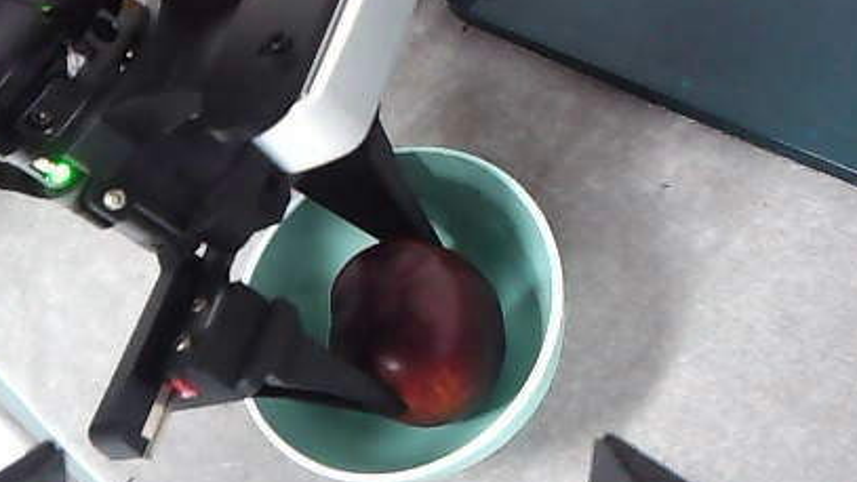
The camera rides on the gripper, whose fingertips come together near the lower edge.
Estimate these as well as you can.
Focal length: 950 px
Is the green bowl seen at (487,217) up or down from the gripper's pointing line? Down.
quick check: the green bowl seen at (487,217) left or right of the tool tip Right.
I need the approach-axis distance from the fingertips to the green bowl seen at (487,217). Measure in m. Roughly 0.213m.
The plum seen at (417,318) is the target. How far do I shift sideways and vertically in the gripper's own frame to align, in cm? 2.7cm to the right, 5.5cm down.
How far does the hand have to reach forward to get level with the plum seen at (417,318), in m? Roughly 0.159m.
